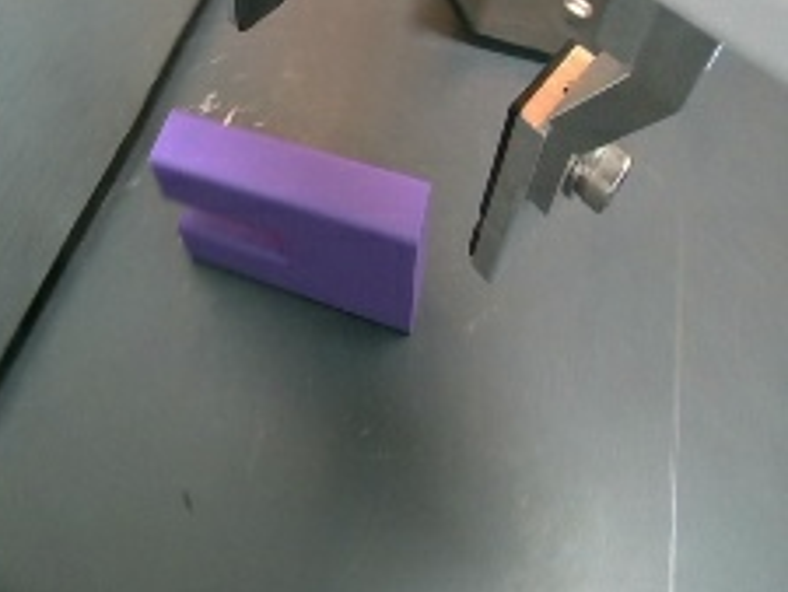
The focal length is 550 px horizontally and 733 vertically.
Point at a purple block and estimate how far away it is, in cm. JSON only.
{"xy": [327, 229], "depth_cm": 18.8}
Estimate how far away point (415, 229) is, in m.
0.18
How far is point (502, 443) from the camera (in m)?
0.20
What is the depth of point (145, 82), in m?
0.27
